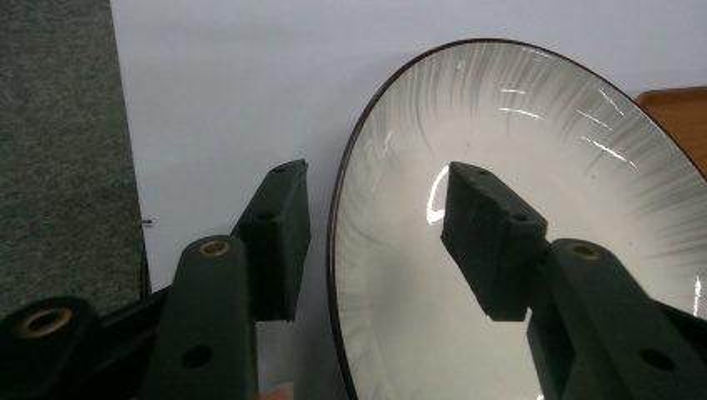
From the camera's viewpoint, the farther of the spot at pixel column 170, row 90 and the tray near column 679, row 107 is the tray near column 679, row 107.
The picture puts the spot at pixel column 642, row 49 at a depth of 0.242m.
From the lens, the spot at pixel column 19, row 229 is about 0.632m away.
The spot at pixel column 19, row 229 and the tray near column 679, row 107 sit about 0.898m from each other.
